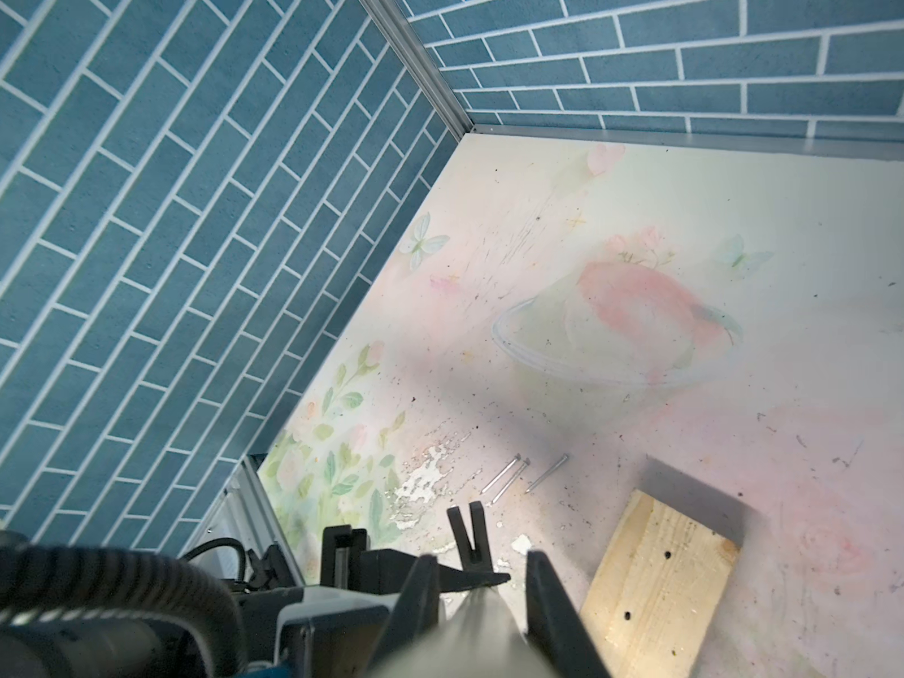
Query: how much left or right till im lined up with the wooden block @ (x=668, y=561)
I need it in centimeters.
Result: 14.6 cm right or so.
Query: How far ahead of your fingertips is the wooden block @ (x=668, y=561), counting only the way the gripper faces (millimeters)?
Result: Approx. 131 mm.
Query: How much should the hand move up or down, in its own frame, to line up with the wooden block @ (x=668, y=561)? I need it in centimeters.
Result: You'd move 17.3 cm down.
